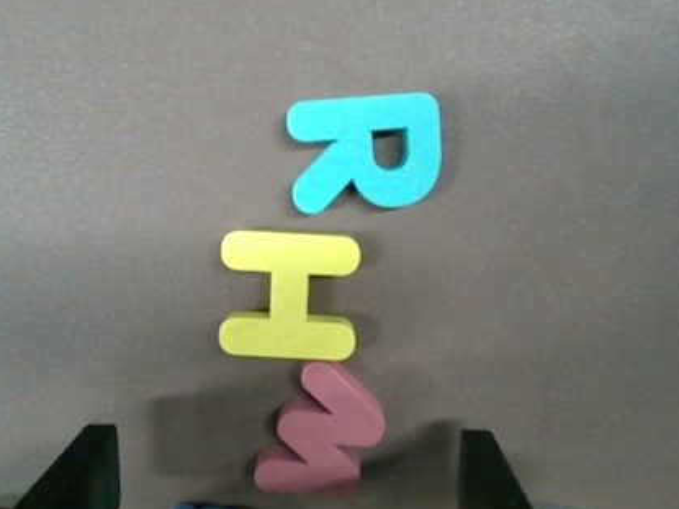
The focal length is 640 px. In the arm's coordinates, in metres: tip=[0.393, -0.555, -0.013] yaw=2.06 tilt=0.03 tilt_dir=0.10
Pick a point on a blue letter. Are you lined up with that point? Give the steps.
Blue letter: pixel (347, 123)
Going straight down, the gripper lands at: (289, 464)
Gap right in the picture ≈ 0.017 m
Gap up in the picture ≈ 0.086 m
Picture right, in the arm's axes = (cos(yaw), sin(yaw)) = (cos(2.06), sin(2.06)) = (-0.470, 0.883)
Picture up, in the arm's axes = (-sin(yaw), cos(yaw)) = (-0.883, -0.470)
Move = gap right × picture right + gap up × picture up = 0.017 × (-0.470, 0.883) + 0.086 × (-0.883, -0.470) = (-0.084, -0.025) m
Goal = tip + move = (0.393, -0.555) + (-0.084, -0.025) = (0.309, -0.580) m
Length of the move = √((-0.084)² + (-0.025)²) = 0.088 m
Lined up (within 0.02 m)? 0.088 ≥ 0.02, so no
